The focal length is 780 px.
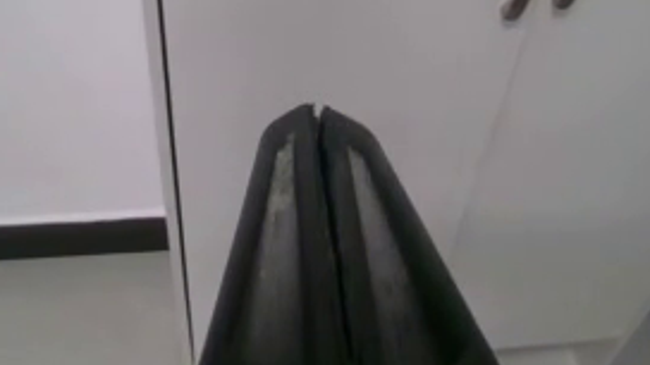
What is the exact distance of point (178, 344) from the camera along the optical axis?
1.000 metres

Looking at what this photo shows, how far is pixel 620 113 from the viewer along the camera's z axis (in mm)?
611

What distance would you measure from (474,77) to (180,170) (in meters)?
0.217

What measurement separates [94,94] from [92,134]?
0.210 ft

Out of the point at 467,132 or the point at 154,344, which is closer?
the point at 467,132

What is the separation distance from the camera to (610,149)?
2.108ft

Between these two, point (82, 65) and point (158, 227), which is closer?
point (82, 65)

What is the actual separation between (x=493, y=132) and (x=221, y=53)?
0.739 ft

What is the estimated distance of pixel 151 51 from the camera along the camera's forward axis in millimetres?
474

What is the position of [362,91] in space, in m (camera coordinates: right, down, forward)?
(0.024, -0.062, 0.540)

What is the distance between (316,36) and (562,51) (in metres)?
0.175

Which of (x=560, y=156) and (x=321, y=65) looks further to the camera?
(x=560, y=156)

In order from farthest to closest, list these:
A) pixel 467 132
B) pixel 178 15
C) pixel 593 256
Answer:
pixel 593 256
pixel 467 132
pixel 178 15

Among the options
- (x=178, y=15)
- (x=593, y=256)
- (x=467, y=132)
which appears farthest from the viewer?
(x=593, y=256)

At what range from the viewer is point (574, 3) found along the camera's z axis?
1.702 feet

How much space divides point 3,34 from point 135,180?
0.267m

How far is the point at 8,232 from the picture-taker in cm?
100.3

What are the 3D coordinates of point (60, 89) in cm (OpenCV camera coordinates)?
(-29.2, -10.3, 84.3)

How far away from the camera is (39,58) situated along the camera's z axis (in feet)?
2.643

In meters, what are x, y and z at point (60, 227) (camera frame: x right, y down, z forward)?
(-0.349, 0.059, 1.011)

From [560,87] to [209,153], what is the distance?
0.255 m

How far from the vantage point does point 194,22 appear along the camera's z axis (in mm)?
469

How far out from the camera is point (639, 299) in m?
0.842
